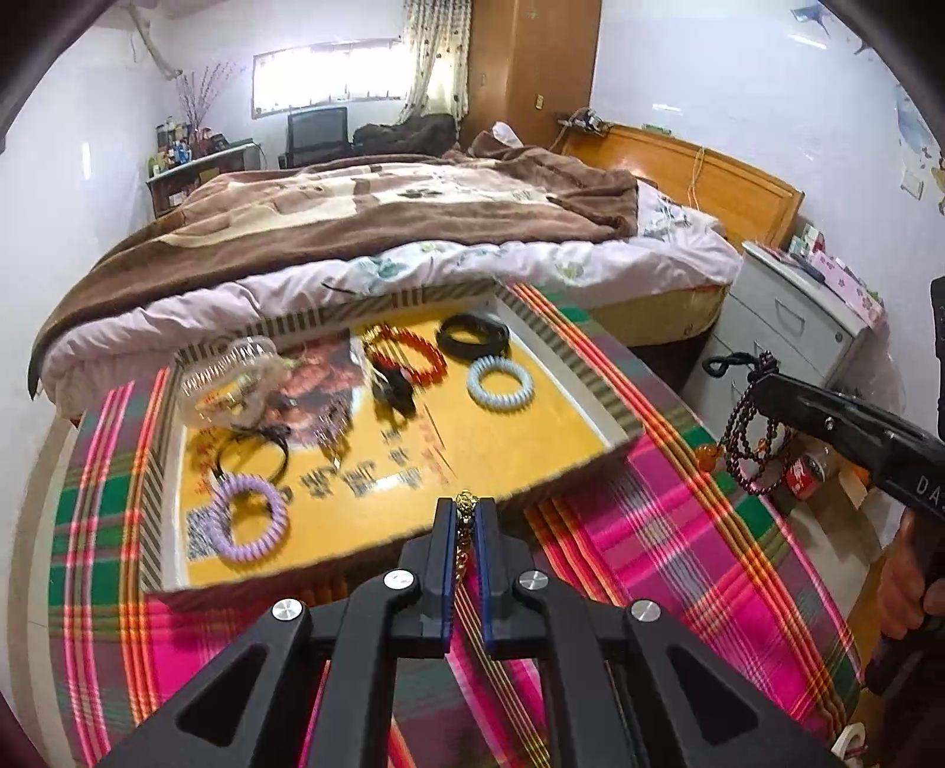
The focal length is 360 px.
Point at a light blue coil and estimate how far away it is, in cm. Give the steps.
Pixel: (503, 403)
Endpoints: (467, 378), (534, 391)
Size in pixels = √((534 − 467)² + (391 − 378)²) = 68 px
True size ≈ 5.3 cm
Depth = focal length × true size / size in pixels = 360 × 5.3 / 68 = 28.1 cm
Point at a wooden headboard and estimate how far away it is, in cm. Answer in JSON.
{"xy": [746, 211], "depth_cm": 88.0}
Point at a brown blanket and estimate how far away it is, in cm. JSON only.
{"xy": [251, 222], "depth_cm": 69.5}
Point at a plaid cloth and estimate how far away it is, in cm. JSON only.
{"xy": [664, 531], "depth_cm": 20.9}
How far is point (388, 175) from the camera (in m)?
1.16
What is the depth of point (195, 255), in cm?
56.3
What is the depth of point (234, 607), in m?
0.15
